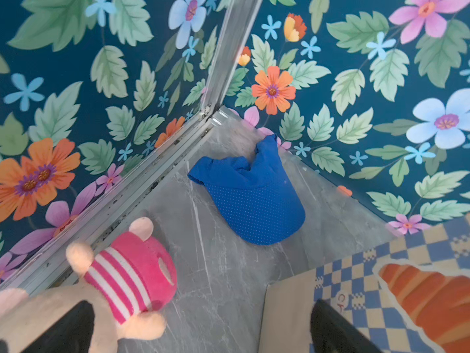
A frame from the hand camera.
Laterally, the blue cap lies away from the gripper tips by 8.5 centimeters to the right.
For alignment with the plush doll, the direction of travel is left.
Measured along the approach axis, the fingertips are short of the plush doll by 9.5 centimeters.
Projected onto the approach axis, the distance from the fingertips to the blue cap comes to 24.5 centimeters.
